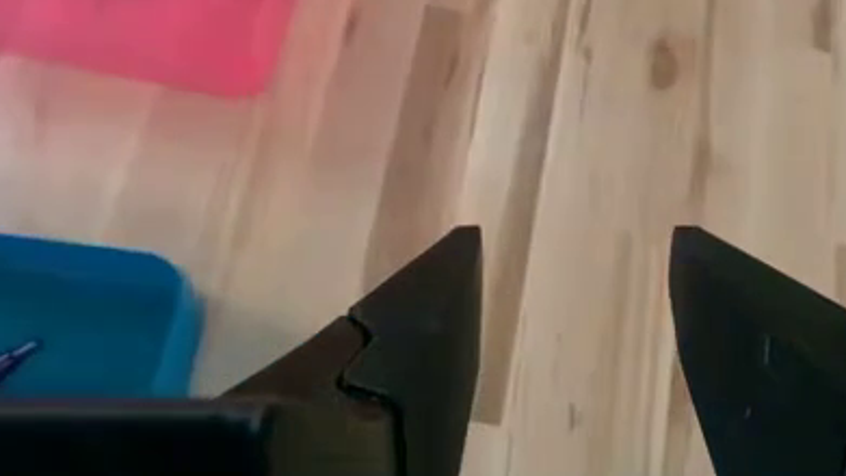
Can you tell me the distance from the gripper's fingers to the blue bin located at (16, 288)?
around 36.2 cm
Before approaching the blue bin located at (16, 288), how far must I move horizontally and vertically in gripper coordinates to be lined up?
left 26.7 cm and down 13.4 cm
